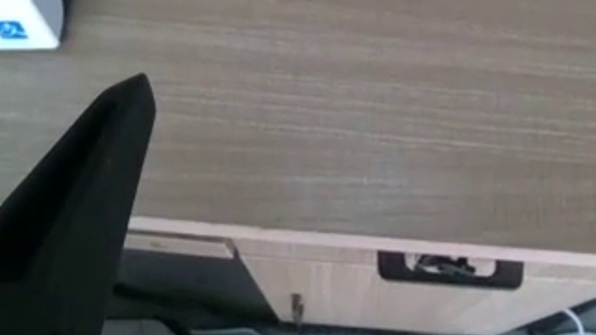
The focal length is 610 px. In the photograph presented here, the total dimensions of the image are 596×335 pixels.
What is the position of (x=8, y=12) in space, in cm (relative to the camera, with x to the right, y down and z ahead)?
(-17.7, -9.6, 37.8)

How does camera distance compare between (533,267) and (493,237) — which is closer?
(493,237)

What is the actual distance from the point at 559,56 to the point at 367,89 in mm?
141

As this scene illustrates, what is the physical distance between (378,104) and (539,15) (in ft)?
0.465

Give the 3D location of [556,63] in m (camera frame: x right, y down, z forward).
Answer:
(0.181, -0.072, 0.408)

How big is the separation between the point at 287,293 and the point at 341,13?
0.376 meters

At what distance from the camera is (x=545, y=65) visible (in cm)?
40.9

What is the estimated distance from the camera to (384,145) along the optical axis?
0.388 meters

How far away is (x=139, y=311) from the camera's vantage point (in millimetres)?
1054

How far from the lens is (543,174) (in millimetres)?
383

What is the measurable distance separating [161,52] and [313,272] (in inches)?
10.57

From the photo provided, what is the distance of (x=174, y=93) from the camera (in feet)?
1.315

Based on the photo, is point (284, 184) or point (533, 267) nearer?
point (284, 184)

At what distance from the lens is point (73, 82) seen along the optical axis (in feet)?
1.322

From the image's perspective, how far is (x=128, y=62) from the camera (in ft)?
1.339

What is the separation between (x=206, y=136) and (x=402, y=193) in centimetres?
12.9

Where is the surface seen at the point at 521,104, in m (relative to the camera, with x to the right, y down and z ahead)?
(0.151, -0.042, 0.398)

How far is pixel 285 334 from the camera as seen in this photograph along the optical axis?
115.9cm

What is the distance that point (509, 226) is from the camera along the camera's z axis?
37.2 cm

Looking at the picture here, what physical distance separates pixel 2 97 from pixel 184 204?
14.0 cm
